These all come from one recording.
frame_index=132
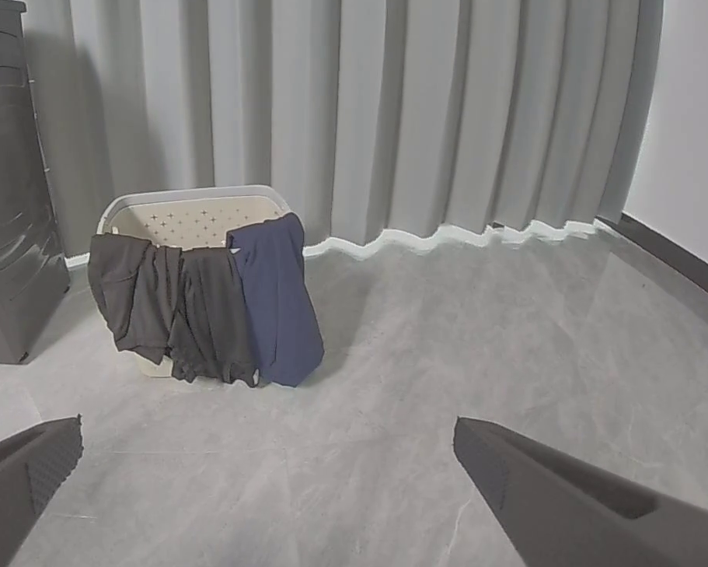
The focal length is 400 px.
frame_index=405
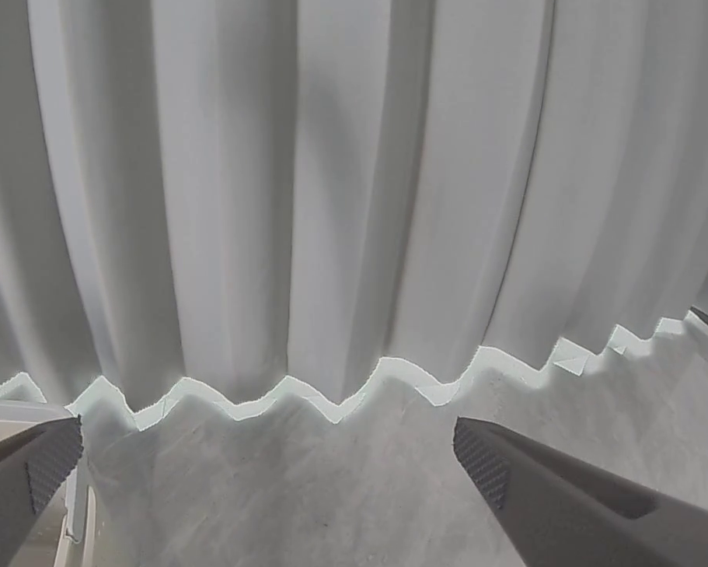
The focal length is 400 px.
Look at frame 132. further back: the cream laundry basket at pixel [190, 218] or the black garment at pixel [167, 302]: The cream laundry basket
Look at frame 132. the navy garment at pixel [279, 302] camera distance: 75.0 centimetres
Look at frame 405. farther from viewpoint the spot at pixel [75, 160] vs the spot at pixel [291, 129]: The spot at pixel [291, 129]
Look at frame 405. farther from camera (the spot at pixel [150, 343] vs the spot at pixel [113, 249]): The spot at pixel [150, 343]
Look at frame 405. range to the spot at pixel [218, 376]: 75.3 centimetres
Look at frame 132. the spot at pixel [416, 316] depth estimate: 115.0 centimetres
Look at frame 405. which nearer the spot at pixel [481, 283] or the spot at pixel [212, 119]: The spot at pixel [212, 119]
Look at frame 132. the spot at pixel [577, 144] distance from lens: 144.4 centimetres
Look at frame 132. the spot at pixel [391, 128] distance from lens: 126.8 centimetres
